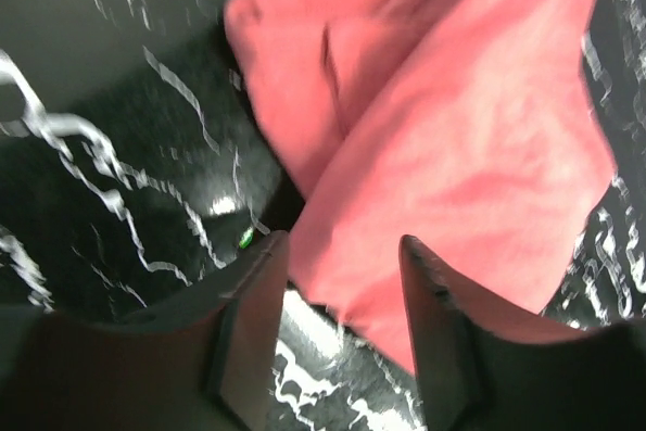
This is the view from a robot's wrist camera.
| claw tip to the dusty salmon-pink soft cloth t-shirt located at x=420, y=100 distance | 9.7 cm |
